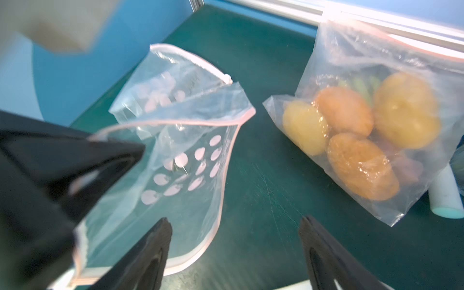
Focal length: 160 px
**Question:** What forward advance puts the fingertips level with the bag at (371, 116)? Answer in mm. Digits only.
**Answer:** 143

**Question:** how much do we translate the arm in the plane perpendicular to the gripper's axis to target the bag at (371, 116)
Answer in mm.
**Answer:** right 183 / up 15

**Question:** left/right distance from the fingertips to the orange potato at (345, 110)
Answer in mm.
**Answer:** right 155

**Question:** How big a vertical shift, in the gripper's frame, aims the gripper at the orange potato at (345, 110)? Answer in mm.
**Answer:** up 19

